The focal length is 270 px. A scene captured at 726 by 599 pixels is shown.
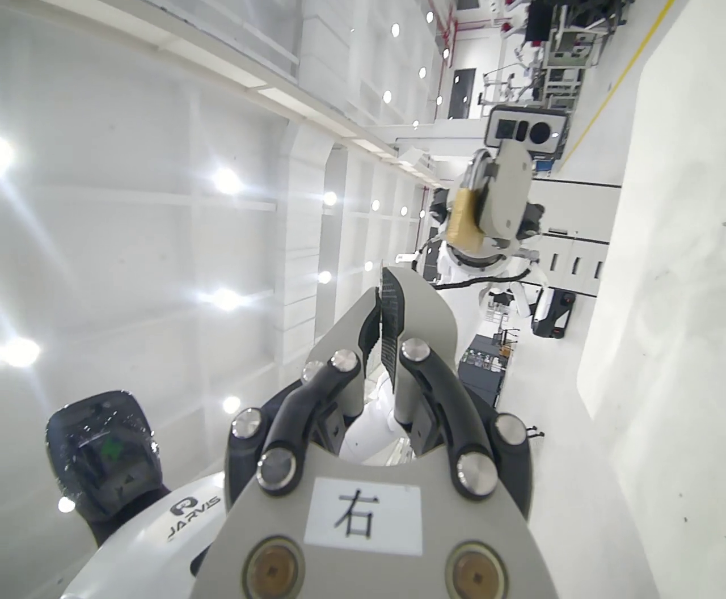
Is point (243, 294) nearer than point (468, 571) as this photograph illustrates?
No

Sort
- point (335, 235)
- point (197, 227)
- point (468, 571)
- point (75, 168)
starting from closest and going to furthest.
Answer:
point (468, 571) < point (75, 168) < point (197, 227) < point (335, 235)

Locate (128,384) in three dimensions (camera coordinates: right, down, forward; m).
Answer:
(-2.602, 1.089, 2.792)

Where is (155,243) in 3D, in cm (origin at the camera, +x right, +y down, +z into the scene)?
(-222.0, -43.9, 275.2)

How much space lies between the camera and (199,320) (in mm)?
3309

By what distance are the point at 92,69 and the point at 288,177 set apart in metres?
2.183

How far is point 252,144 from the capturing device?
344.1 centimetres

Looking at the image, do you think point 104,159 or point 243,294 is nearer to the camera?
point 104,159

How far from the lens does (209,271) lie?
10.771ft

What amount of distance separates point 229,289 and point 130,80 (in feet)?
7.717

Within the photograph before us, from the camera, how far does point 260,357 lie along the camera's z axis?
441.6 cm

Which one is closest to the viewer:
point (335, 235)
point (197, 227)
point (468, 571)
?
point (468, 571)

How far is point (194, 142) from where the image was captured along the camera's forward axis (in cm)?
281.9

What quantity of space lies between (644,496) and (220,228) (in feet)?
12.518

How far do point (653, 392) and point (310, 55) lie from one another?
462.9 centimetres

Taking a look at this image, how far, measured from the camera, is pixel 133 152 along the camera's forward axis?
7.895 feet

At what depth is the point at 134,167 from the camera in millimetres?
2430

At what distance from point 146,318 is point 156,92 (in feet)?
7.439

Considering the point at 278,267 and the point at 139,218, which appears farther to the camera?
the point at 278,267

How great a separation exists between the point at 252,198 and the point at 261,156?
58.9cm

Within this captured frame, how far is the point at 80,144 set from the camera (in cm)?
204.8

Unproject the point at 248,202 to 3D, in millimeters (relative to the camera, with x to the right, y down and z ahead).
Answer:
(-1523, -1083, 3490)

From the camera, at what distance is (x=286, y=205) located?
12.536 ft
